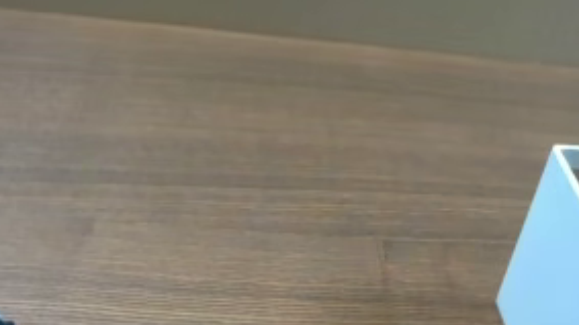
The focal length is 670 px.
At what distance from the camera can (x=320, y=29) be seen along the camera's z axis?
613mm

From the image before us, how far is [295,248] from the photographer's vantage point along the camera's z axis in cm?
37.7

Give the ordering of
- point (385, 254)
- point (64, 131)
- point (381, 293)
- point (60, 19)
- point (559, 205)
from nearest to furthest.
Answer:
point (559, 205) < point (381, 293) < point (385, 254) < point (64, 131) < point (60, 19)

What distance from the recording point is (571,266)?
0.267 meters

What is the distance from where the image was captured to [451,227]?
1.324 feet

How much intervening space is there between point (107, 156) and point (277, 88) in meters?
0.154

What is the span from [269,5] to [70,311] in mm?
357

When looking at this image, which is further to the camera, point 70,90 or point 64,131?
point 70,90

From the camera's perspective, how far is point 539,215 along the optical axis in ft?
0.993

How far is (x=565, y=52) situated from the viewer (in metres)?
0.626

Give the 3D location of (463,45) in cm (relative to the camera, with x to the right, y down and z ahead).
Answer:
(16.7, -11.2, 62.2)

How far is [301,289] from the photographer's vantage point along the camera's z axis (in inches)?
13.78

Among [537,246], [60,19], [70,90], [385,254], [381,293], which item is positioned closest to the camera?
[537,246]

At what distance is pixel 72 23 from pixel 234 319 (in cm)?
36.8

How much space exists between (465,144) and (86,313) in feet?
0.957

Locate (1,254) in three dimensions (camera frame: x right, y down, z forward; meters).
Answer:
(-0.146, 0.046, 0.353)

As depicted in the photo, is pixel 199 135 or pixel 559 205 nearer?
pixel 559 205

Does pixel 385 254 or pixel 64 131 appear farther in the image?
pixel 64 131

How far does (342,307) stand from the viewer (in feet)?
1.126

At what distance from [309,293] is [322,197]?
83mm

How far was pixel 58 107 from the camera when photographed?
0.474 meters

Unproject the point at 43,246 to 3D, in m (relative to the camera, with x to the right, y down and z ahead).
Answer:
(-0.127, 0.043, 0.360)

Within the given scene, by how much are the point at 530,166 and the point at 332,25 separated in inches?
9.22
